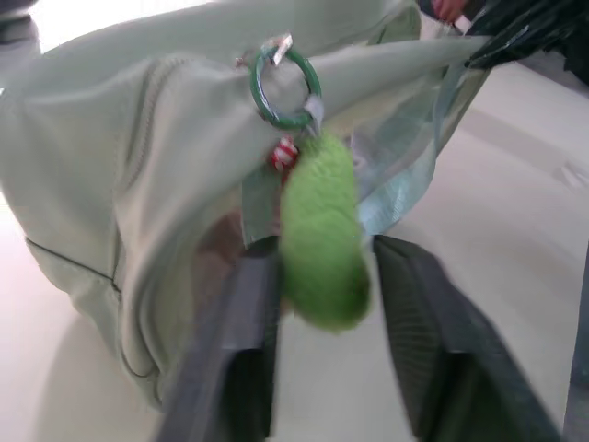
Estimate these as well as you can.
Q1. From this vantage point, how far off is the spot at pixel [565, 371]? (Unit: inches) Tell me briefly.
A1. About 10.2 inches.

Q2. depth from camera for the spot at pixel [35, 382]
(Unit: inches) Tell me briefly.
A2. Approximately 7.0 inches.

Q3. Is the spot at pixel [407, 25] or the spot at pixel [51, 202] the nearer one? Answer in a sentence.
A3. The spot at pixel [51, 202] is nearer the lens.

Q4. What's the z-distance of the spot at pixel [454, 312] from the camera? (Unit: inches) Tell me briefly.
A4. About 2.6 inches.

Q5. Judge whether the spot at pixel [168, 18] lies more than 6.1 inches away from the camera. (Y/N)
A5. N

Q6. How far is the spot at pixel [565, 371] from the spot at pixel [407, 25]? (Unit: inches) Tell me briefly.
A6. Roughly 10.4 inches.

Q7. How far away does the spot at pixel [159, 178] sit from the point where this was shot? (Unit: inches) Answer in a sentence.
A7. Its depth is about 3.9 inches.

